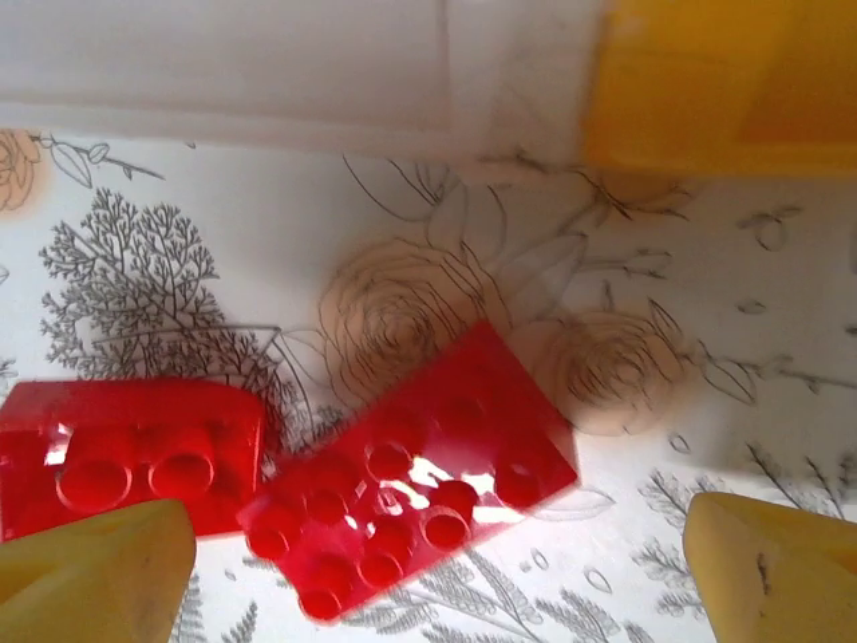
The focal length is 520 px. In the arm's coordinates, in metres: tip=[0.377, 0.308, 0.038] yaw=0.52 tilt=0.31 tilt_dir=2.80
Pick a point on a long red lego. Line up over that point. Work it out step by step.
Long red lego: at (415, 489)
Spot straight below the gripper: (439, 519)
Offset right in the picture ~ -0.004 m
Offset up in the picture ~ 0.005 m
Picture right, in the arm's axes = (cos(yaw), sin(yaw)) = (cos(0.52), sin(0.52)) = (0.868, 0.497)
Picture up, in the arm's axes = (-sin(yaw), cos(yaw)) = (-0.497, 0.868)
Move = offset right * picture right + offset up * picture up = -0.004 * (0.868, 0.497) + 0.005 * (-0.497, 0.868) = (-0.006, 0.002) m
New position = tip + move = (0.377, 0.308) + (-0.006, 0.002) = (0.371, 0.310) m
Distance to move = sqrt((-0.006)**2 + 0.002**2) = 0.006 m
Lined up before the move (within 0.02 m)? 0.006 < 0.02, so yes
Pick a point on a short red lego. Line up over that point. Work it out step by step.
Short red lego: at (127, 456)
Spot straight below the gripper: (439, 519)
Offset right in the picture ~ -0.064 m
Offset up in the picture ~ 0.007 m
Picture right, in the arm's axes = (cos(yaw), sin(yaw)) = (cos(0.52), sin(0.52)) = (0.868, 0.497)
Picture up, in the arm's axes = (-sin(yaw), cos(yaw)) = (-0.497, 0.868)
Move = offset right * picture right + offset up * picture up = -0.064 * (0.868, 0.497) + 0.007 * (-0.497, 0.868) = (-0.059, -0.026) m
New position = tip + move = (0.377, 0.308) + (-0.059, -0.026) = (0.318, 0.282) m
Distance to move = sqrt((-0.059)**2 + (-0.026)**2) = 0.064 m
Lined up before the move (within 0.02 m)? 0.064 >= 0.02, so no
